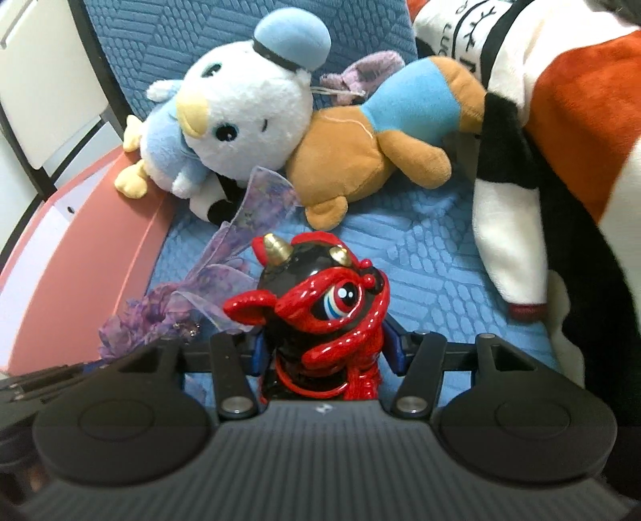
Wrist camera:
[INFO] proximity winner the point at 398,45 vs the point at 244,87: The point at 244,87.
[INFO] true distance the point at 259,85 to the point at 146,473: 21.4 cm.
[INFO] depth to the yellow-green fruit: Yellow-green fruit not found.
